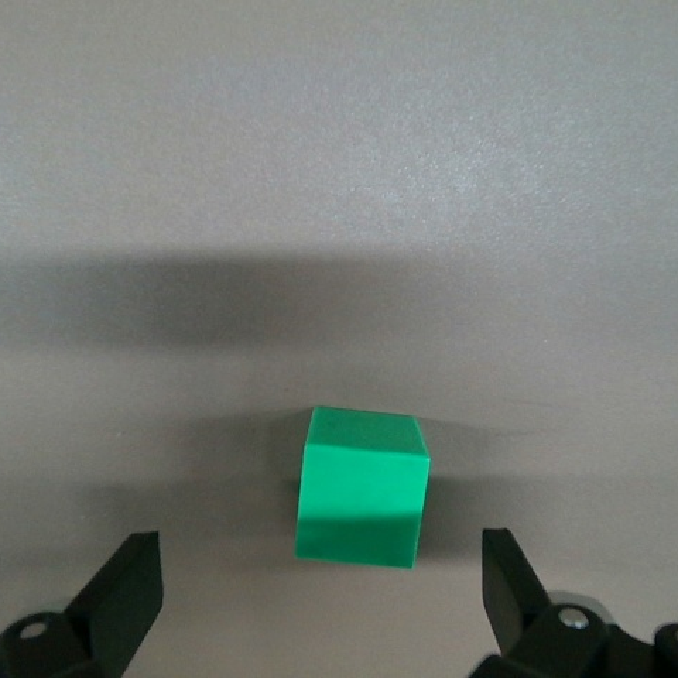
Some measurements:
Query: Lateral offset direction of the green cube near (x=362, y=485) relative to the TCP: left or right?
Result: Right, that's it.
